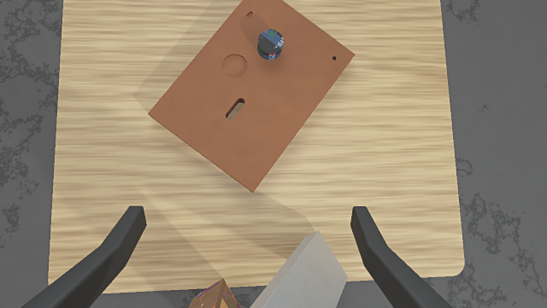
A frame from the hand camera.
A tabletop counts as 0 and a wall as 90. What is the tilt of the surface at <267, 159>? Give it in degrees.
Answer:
0
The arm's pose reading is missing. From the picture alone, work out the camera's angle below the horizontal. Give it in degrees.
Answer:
81
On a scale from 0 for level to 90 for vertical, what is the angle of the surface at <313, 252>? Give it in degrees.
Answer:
55
